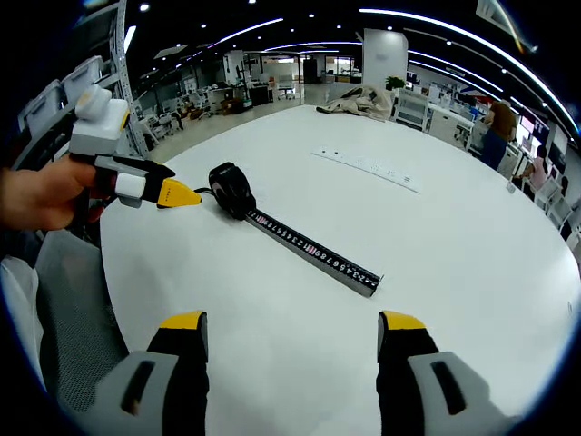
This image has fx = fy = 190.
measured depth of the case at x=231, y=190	288 millimetres
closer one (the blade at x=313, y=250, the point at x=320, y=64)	the blade at x=313, y=250
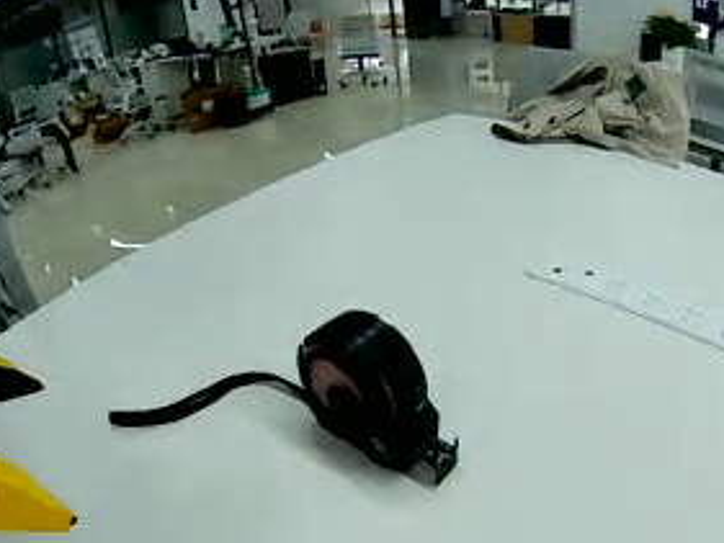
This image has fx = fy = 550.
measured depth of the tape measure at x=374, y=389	308 millimetres
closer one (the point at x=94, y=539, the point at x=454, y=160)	the point at x=94, y=539
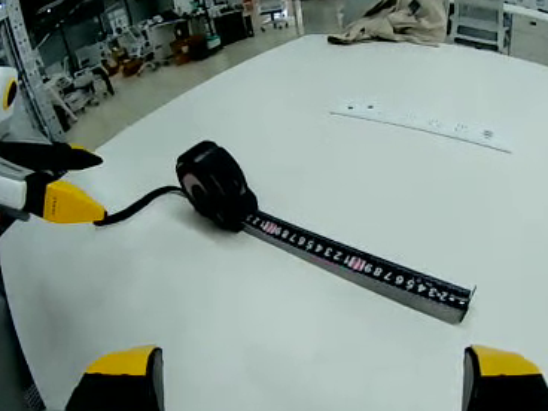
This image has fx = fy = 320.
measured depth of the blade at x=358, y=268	261 millimetres
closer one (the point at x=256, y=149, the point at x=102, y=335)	the point at x=102, y=335
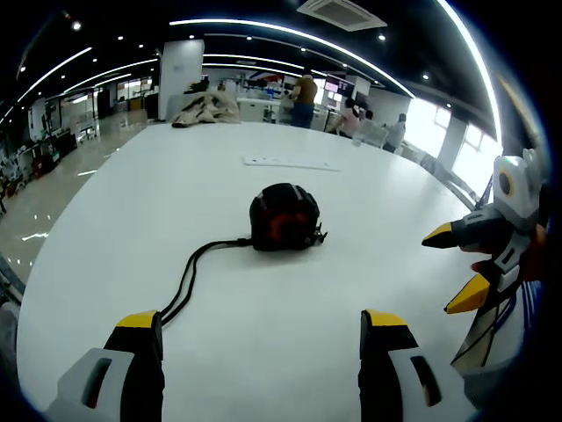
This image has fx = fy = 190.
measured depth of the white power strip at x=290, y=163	511 millimetres
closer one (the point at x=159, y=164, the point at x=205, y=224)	the point at x=205, y=224
